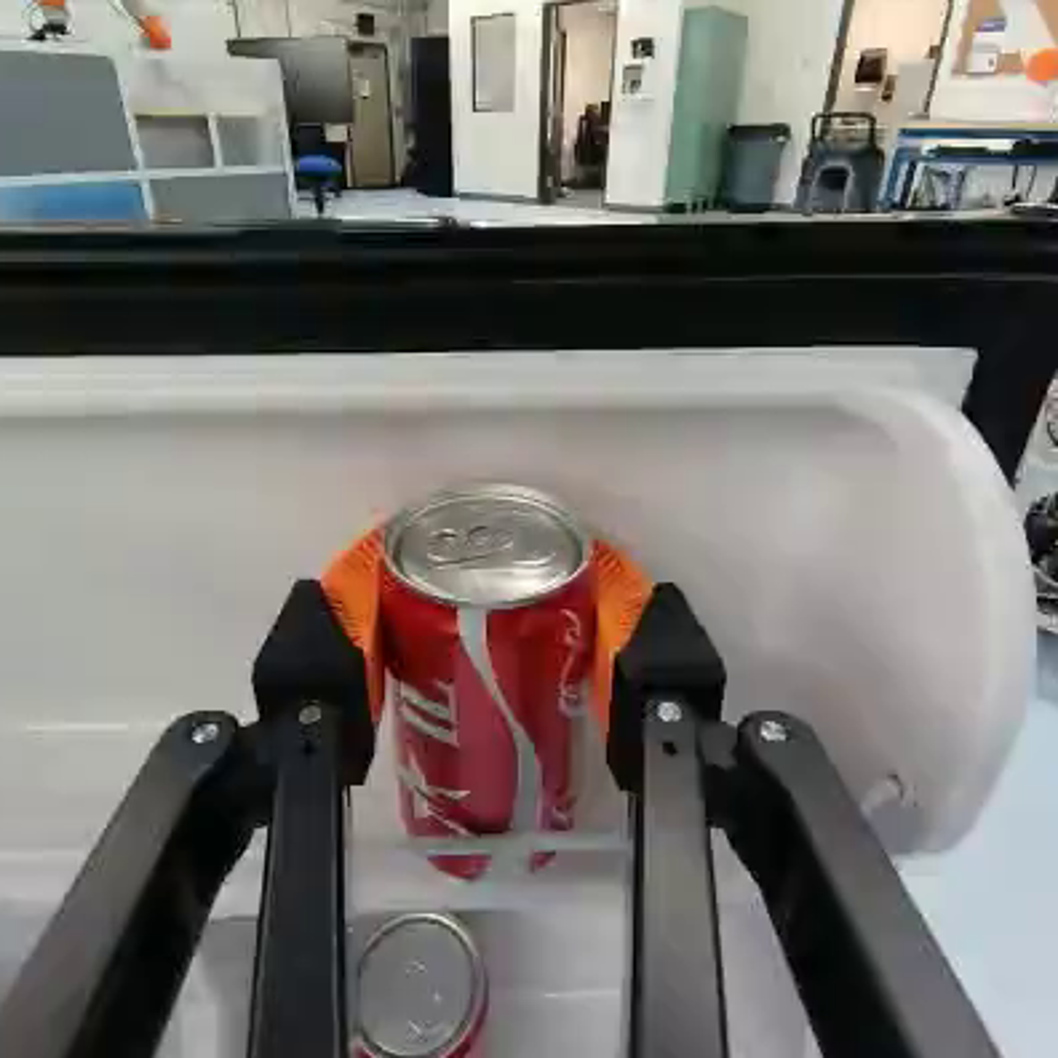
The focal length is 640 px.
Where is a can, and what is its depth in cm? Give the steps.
Position in the image: (484, 562)
Endpoints: (487, 484), (487, 832)
Size in pixels = 832 - 484 = 348 px
Physical size ≈ 8.7 cm
Distance = focal length × physical size / size in pixels = 640 × 8.7 / 348 = 16.0 cm
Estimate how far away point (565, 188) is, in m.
7.434
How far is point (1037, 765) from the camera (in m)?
0.943
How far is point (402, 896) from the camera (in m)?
0.181
